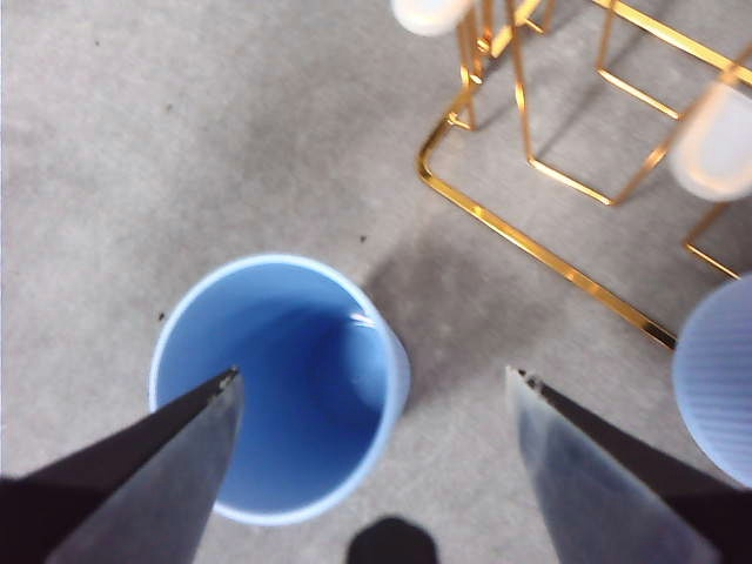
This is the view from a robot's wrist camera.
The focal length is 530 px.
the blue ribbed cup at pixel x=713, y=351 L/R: right
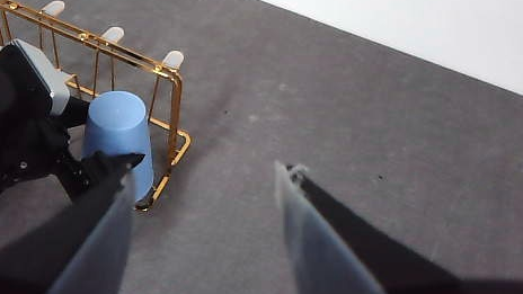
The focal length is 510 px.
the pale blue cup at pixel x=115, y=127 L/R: left
